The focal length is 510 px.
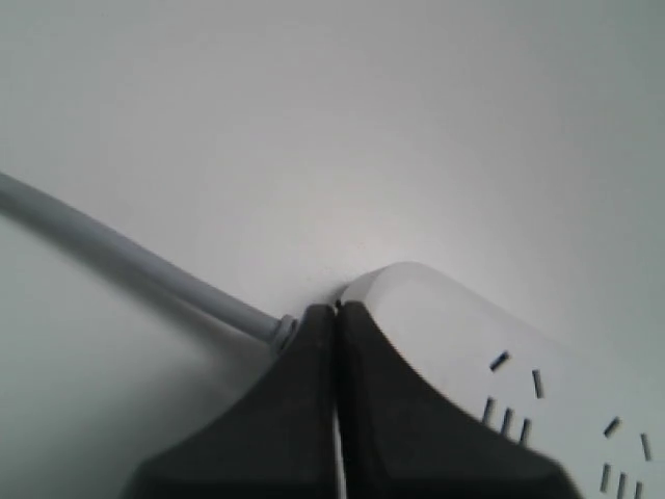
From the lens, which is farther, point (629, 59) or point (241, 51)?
point (629, 59)

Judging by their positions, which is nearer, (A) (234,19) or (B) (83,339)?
(B) (83,339)

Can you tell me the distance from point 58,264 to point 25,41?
2.70 inches

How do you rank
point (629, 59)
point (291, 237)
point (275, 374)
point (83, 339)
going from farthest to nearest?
point (629, 59)
point (291, 237)
point (83, 339)
point (275, 374)

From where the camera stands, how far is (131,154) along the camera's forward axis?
0.15 m

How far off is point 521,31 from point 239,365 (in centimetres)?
19.6

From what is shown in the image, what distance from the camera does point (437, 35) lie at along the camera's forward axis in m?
0.22

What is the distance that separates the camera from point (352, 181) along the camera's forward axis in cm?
18.1

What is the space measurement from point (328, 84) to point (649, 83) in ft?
0.60

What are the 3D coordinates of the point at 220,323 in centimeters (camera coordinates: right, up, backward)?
(-3.2, -2.8, -14.9)

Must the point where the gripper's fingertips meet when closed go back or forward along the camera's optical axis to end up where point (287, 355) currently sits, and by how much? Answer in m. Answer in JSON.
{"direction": "back", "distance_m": 0.029}

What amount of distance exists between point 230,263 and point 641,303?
175mm

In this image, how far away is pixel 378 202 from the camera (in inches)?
7.20

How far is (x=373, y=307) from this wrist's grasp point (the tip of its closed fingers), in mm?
19

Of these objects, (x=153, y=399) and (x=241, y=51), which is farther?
(x=241, y=51)

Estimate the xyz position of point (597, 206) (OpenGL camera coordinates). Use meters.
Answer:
(0.117, 0.009, -0.225)

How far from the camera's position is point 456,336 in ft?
0.46

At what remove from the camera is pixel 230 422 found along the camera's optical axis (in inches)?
2.68

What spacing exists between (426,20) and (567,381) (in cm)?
15.1

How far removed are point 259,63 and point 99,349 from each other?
0.11m

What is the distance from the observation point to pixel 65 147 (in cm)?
14.8

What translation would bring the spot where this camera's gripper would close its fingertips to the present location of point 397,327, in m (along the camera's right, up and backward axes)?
(0.016, 0.006, -0.013)

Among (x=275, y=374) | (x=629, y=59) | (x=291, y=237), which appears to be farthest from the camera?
(x=629, y=59)

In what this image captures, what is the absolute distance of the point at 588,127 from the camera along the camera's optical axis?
0.781 feet

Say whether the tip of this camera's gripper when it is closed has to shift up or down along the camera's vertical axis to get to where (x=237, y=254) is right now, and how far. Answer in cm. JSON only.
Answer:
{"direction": "up", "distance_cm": 2.3}

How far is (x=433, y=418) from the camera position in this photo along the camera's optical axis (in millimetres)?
70

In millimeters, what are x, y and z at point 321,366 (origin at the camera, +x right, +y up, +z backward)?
(-2, -24, -87)
